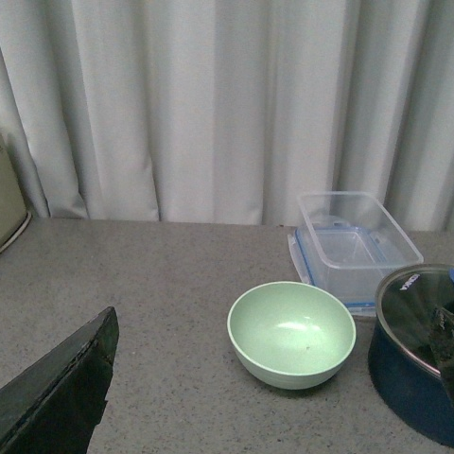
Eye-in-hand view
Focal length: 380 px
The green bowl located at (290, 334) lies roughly 14.2 in from the fingertips.
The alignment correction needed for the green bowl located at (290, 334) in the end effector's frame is 2.2 in to the right and 10.1 in down.
